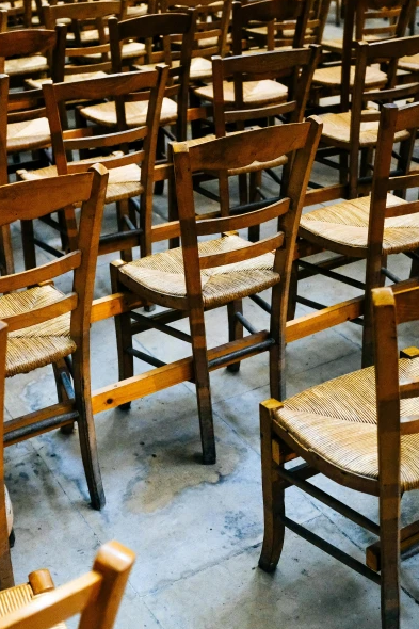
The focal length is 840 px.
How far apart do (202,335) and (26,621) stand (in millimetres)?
1593

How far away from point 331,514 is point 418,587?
1.10 feet

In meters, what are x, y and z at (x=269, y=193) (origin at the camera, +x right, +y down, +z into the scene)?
(0.31, -0.63, 4.43)

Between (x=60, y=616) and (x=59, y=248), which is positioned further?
(x=59, y=248)

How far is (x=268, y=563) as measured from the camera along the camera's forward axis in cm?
207

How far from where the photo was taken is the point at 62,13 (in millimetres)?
3647

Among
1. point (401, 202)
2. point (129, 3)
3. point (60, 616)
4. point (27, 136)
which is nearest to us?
point (60, 616)

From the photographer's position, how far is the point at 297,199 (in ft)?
7.59

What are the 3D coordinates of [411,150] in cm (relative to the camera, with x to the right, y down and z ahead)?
(78, -63, 329)

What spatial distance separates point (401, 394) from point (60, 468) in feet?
4.28

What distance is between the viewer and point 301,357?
3.03 meters

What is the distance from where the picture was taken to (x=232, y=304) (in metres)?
2.89

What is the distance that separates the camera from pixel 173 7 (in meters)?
5.26

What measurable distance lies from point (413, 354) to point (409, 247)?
642mm

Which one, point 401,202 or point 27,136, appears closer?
point 401,202

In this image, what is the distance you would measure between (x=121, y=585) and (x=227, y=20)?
12.2 feet

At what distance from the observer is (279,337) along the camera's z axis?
2.53 m

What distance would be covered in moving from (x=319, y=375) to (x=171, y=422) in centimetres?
57

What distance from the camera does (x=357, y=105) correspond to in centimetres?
309

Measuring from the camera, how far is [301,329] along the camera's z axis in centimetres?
272

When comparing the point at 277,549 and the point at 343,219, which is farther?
the point at 343,219

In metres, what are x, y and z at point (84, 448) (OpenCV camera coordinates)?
(-0.34, 0.36, 2.29)

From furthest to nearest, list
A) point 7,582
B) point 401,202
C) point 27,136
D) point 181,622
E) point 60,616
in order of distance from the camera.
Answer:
point 27,136 → point 401,202 → point 181,622 → point 7,582 → point 60,616
